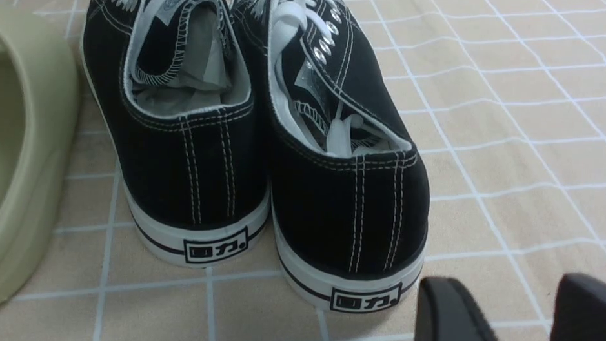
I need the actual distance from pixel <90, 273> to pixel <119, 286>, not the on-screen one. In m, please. 0.017 m.
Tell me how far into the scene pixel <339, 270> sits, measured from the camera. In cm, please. 23.3 cm.
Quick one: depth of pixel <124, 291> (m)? 0.262 m.
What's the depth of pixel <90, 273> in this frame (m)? 0.270 m.
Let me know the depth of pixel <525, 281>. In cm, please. 27.2 cm.
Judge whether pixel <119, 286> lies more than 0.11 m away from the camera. Yes.
